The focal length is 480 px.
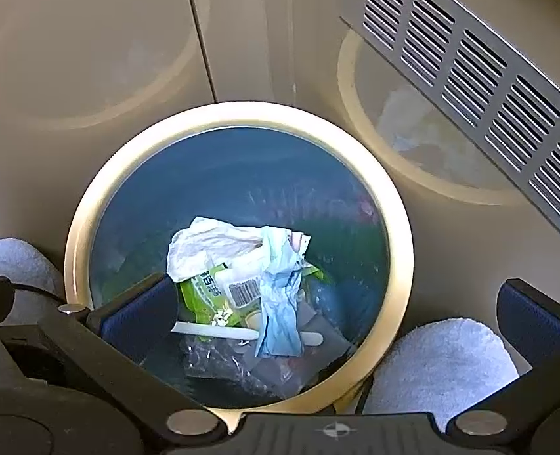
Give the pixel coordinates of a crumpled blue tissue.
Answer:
(281, 303)

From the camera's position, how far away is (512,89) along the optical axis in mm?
258

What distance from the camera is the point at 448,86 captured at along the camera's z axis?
309 mm

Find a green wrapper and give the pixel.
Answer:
[205,293]

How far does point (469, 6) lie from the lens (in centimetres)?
24.7

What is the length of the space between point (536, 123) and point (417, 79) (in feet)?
0.339

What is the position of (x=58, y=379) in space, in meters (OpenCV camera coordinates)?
(-0.041, 0.029, 0.081)

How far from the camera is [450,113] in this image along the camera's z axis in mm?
322

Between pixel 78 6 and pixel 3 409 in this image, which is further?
pixel 78 6

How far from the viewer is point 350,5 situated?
352mm

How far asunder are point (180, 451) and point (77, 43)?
351 mm

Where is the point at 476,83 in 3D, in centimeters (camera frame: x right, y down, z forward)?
(12.5, -9.0, 28.4)

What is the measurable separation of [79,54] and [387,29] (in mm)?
237

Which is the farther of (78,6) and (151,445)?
(78,6)

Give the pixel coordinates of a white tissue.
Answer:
(205, 241)

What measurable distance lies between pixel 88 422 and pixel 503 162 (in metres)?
0.309

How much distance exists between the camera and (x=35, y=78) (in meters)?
0.327

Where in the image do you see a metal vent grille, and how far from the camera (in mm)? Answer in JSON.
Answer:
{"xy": [488, 93], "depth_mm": 280}

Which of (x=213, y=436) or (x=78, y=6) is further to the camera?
(x=78, y=6)

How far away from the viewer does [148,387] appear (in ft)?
0.229

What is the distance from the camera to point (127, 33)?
0.357 m
